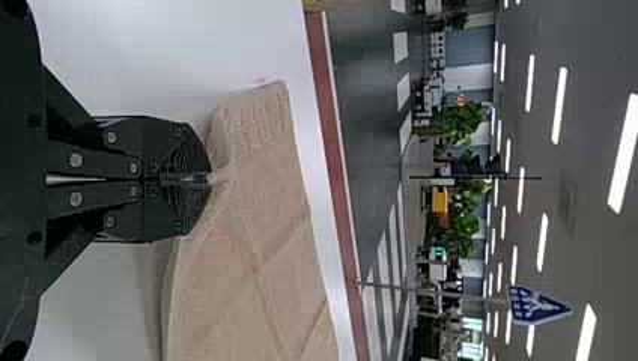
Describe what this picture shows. A sideways view of a black gripper pinching a beige cloth on a white surface, with a mock street with crosswalk stripes, a traffic sign and plants in a large indoor space behind it.
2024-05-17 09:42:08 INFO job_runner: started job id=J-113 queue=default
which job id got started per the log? J-113
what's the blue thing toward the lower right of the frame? It's a blue and white pedestrian crossing sign on a pole.
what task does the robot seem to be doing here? gripping or folding a cloth
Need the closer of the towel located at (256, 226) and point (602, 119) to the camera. the towel located at (256, 226)
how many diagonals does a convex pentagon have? A convex pentagon has five diagonals.
